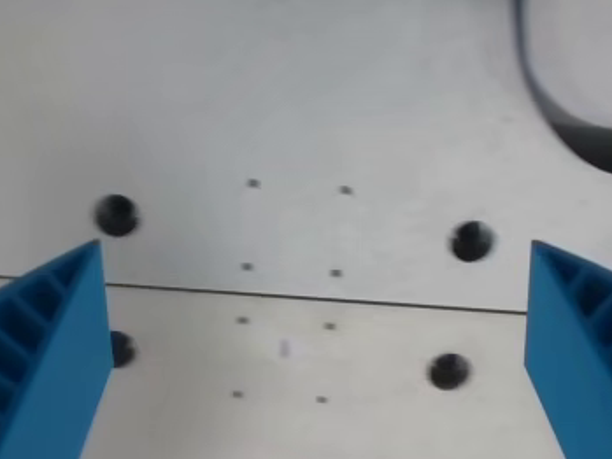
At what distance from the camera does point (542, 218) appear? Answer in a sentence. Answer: Seen from the camera, point (542, 218) lies at a depth of 419 mm.
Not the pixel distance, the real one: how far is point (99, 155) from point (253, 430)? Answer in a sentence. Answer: Point (99, 155) and point (253, 430) sit about 139 mm from each other.
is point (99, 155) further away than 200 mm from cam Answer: yes
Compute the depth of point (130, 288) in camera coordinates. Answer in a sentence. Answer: In camera coordinates, point (130, 288) has a depth of 433 mm.
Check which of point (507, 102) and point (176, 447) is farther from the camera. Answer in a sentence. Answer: Comparing point (176, 447) and point (507, 102), the more distant object is point (176, 447).
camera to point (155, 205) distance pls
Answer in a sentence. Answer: In camera coordinates, point (155, 205) has a depth of 418 mm.
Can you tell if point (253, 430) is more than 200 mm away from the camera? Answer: yes
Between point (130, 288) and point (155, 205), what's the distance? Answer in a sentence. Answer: As the crow flies, point (130, 288) to point (155, 205) is 39 mm.
